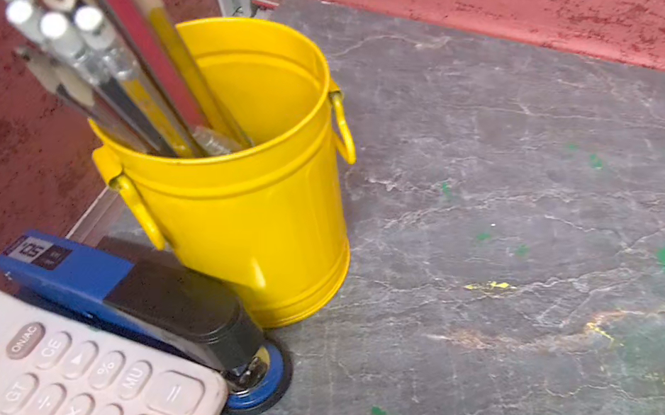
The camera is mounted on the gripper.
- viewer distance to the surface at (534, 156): 35 cm.
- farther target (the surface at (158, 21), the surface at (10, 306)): The surface at (10, 306).
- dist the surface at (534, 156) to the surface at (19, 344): 32 cm.
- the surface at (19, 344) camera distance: 26 cm.
